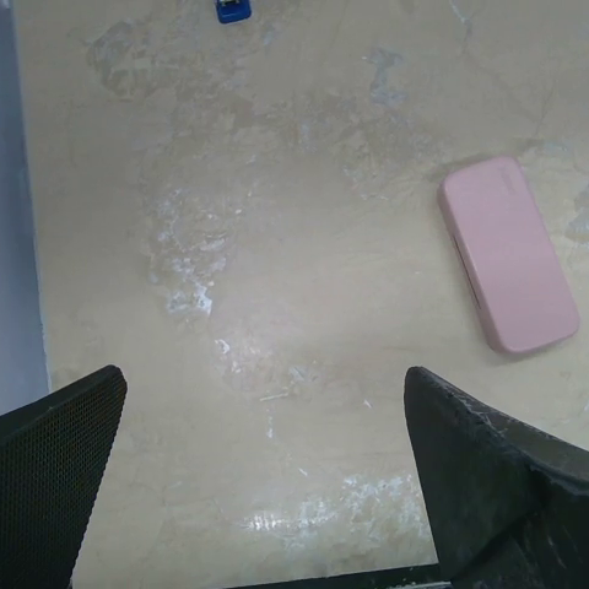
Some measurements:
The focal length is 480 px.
Lining my fingers up with the pink case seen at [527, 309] takes a sideways move of 20.4 cm to the right.
The forward distance from the fingertips along the gripper's pointing direction to the pink case is 17.3 cm.
